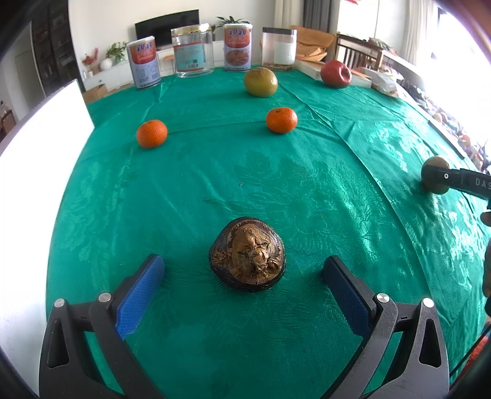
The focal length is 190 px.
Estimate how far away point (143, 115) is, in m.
0.236
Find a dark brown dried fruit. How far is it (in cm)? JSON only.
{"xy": [247, 252], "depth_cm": 9.1}
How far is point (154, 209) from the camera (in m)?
0.137
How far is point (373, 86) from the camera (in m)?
0.386
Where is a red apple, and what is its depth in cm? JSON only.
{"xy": [335, 74], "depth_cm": 28.7}
